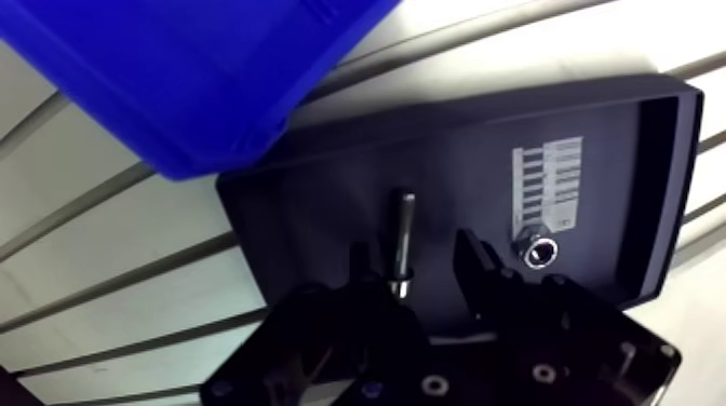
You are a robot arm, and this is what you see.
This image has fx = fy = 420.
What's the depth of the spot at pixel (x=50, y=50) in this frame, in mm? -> 76 mm
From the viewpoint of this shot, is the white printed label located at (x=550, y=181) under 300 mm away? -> Yes
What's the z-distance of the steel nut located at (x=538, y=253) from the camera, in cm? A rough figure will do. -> 18 cm
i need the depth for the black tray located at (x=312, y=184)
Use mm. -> 174 mm
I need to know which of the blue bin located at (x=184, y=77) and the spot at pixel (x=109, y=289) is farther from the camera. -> The spot at pixel (x=109, y=289)
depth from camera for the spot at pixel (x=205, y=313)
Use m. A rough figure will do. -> 0.22 m
